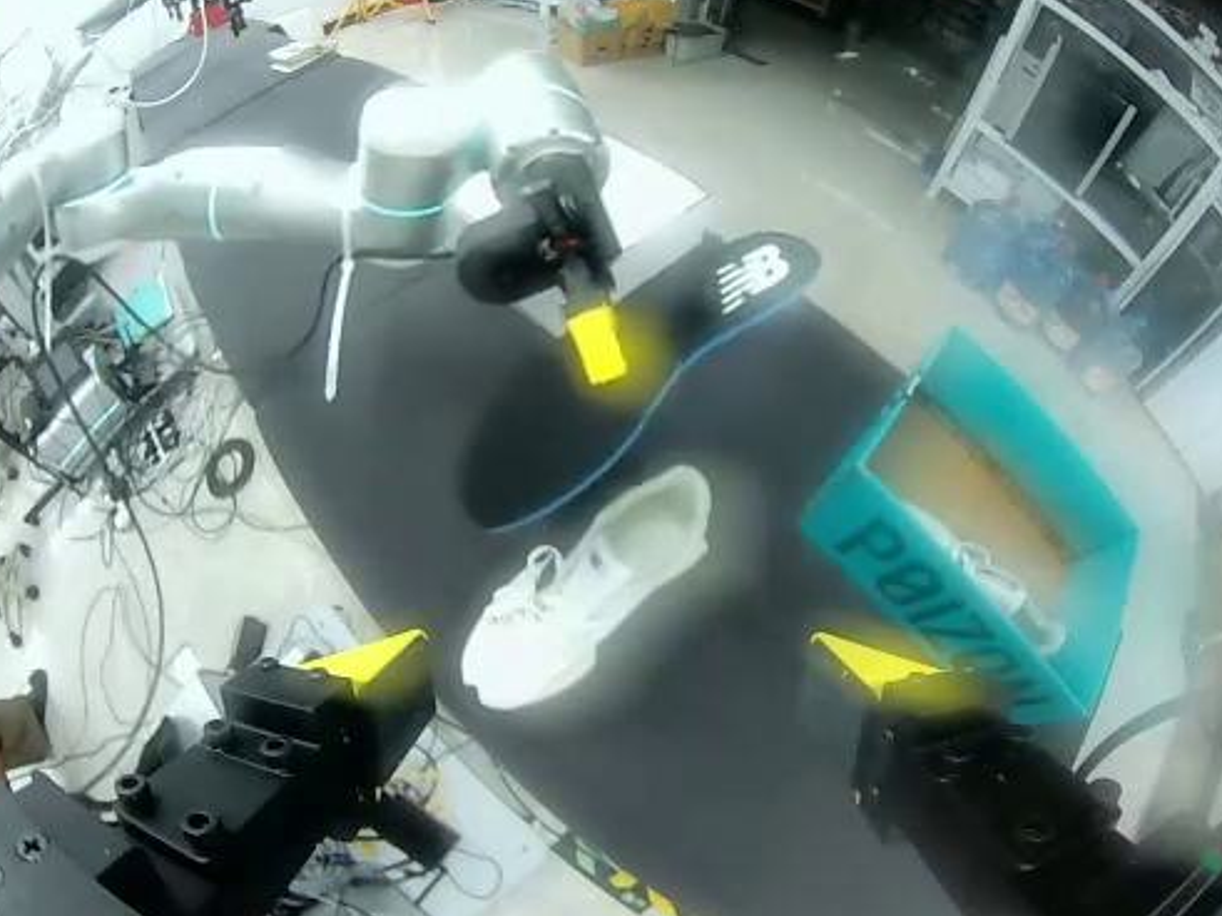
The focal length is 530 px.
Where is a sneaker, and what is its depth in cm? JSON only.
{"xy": [596, 581], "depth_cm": 39.4}
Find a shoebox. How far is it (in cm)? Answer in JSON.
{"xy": [979, 523], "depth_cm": 58.1}
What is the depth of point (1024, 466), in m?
0.57
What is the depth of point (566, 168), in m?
0.34
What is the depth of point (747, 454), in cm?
60.7
